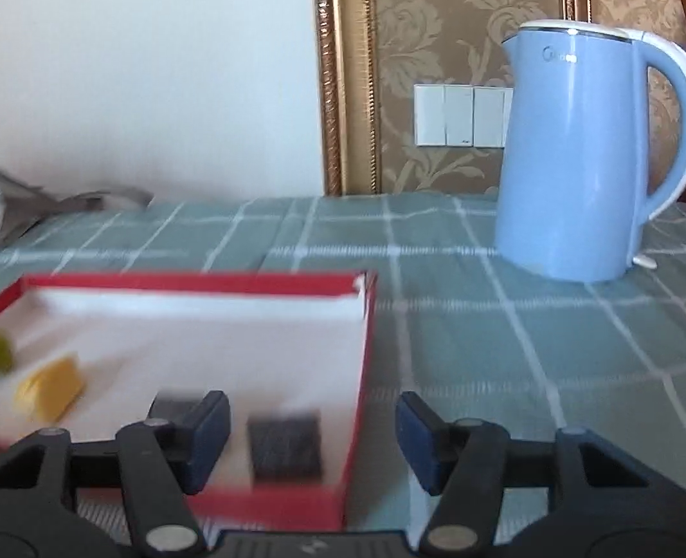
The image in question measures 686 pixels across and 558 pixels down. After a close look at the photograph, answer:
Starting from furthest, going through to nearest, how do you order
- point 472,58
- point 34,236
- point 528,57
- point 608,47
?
1. point 472,58
2. point 34,236
3. point 528,57
4. point 608,47

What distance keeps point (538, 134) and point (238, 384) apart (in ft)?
1.074

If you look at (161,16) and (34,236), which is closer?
(34,236)

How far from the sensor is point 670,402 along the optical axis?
9.93 inches

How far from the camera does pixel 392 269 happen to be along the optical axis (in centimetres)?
43.3

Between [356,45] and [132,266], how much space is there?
412mm

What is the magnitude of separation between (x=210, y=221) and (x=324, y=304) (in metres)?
0.281

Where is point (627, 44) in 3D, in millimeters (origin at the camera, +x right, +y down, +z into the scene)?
(248, -200, 322)

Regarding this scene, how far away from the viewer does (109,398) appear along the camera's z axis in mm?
274

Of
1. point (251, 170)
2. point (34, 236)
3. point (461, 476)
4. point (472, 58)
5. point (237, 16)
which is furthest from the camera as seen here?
point (251, 170)

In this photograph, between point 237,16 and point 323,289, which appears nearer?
point 323,289

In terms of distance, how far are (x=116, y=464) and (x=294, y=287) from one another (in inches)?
10.75

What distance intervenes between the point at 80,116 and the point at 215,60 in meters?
0.272

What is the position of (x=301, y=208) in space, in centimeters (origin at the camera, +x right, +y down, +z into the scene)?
(-5.1, -8.8, 59.9)

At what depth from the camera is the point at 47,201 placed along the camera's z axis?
2.009ft

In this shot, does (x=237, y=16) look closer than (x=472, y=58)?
No

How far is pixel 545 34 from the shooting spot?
351mm

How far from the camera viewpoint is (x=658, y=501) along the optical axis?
0.186ft

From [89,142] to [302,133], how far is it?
1.274ft

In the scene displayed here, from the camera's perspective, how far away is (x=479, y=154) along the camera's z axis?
67.4cm

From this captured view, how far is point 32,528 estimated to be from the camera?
0.160 ft

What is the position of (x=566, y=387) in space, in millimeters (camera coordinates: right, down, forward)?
(143, 69, 278)

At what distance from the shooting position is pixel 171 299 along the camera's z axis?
0.359 metres
